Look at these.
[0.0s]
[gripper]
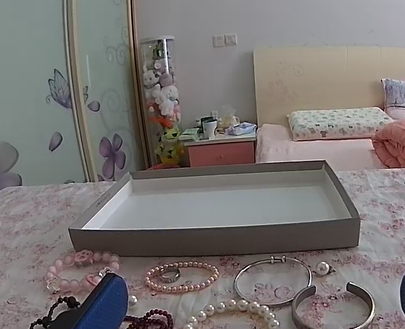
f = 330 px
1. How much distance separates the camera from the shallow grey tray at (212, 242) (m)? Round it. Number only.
0.3
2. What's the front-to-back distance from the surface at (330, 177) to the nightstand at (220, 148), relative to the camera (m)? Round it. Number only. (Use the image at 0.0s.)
1.7
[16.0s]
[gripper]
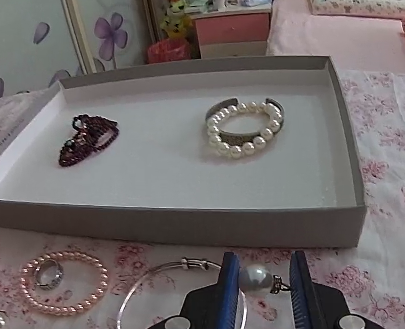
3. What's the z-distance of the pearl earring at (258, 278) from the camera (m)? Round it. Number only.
0.1
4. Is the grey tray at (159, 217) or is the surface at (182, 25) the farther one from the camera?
surface at (182, 25)
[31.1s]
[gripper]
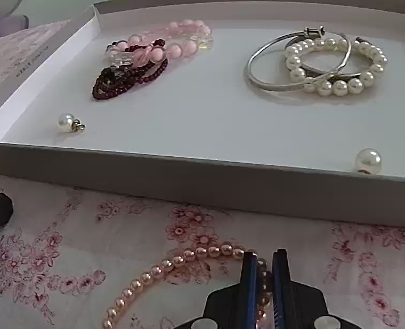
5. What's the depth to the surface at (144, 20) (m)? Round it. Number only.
0.3
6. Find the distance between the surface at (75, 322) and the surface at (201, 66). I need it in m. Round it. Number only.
0.2
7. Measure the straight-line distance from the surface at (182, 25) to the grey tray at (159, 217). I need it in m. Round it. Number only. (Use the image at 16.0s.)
2.0
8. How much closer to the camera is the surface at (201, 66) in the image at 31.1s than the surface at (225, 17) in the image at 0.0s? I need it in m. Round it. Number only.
2.0
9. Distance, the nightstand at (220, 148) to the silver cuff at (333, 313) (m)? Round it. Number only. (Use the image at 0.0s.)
1.9
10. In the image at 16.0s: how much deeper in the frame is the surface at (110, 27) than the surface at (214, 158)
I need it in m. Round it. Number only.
1.5
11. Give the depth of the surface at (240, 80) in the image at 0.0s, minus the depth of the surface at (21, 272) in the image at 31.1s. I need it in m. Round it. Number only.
2.2
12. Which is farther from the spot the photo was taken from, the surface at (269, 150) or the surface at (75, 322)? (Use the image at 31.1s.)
surface at (269, 150)
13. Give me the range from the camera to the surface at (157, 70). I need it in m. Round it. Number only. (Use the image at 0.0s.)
2.2
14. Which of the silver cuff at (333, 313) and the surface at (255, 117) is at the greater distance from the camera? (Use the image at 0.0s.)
surface at (255, 117)
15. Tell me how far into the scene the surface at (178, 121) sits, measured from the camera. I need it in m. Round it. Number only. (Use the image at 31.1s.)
0.2
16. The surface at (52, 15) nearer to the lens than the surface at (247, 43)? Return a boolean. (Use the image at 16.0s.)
true
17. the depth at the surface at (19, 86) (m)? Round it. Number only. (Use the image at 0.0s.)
1.2
